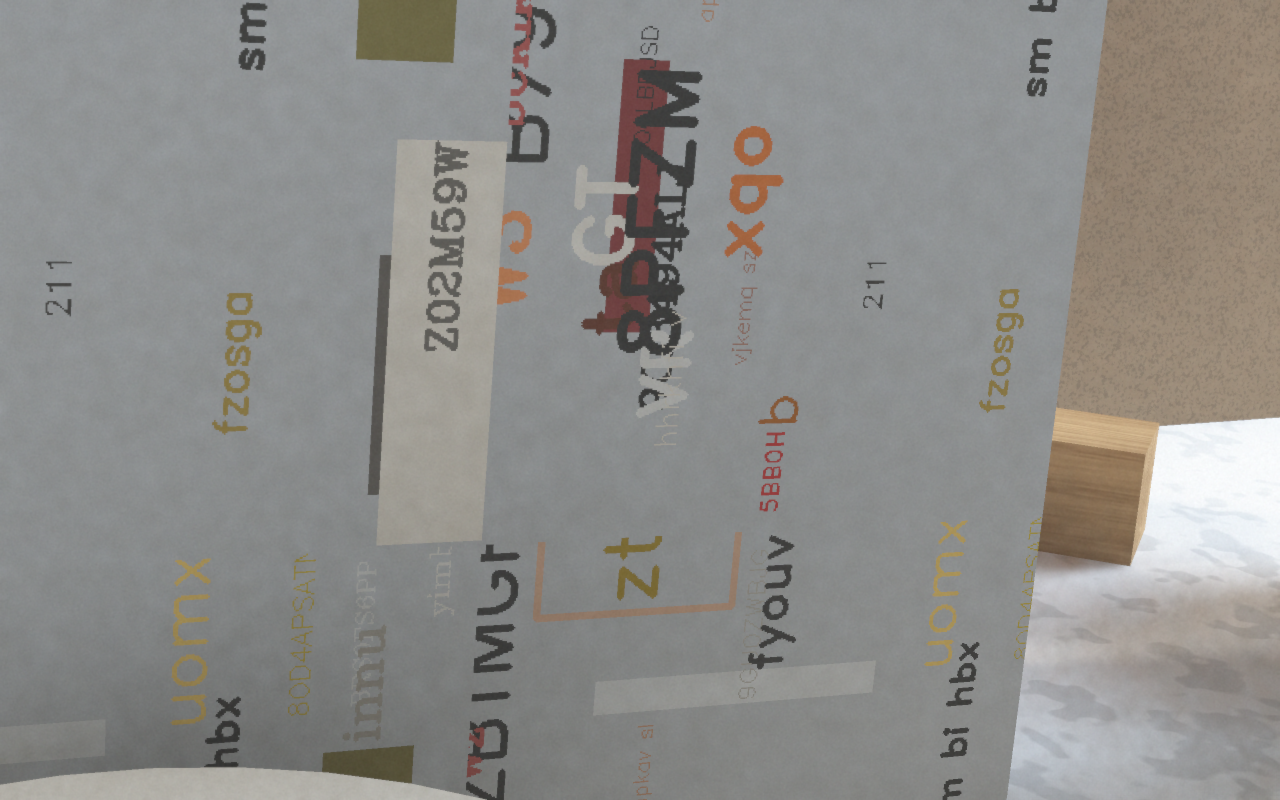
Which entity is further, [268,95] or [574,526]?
[574,526]

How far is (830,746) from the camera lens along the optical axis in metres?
0.260

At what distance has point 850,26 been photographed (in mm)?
237

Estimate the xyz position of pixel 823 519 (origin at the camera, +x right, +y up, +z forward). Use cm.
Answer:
(2.0, -1.3, 25.2)

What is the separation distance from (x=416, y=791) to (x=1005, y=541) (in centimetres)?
8.2

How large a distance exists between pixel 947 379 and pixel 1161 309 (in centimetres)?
23.1

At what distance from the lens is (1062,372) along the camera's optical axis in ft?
1.519

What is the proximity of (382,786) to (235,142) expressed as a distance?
0.062 meters

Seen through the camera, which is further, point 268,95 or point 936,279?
point 936,279

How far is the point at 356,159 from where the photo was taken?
0.724 ft

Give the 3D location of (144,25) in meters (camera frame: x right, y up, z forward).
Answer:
(-0.046, 0.035, 0.210)

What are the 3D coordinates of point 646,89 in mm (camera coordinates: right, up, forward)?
(1, 31, 230)

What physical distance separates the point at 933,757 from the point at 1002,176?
0.225ft

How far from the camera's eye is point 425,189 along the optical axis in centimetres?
22.4

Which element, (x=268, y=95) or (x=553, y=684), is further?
(x=553, y=684)

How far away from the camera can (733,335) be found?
24.1 cm

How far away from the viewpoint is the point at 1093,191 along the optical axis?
1.493 ft

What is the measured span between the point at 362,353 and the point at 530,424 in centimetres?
2.0

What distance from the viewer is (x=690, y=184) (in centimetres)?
23.5

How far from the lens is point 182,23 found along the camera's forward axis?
211 millimetres

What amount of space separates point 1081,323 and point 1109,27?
6.0cm
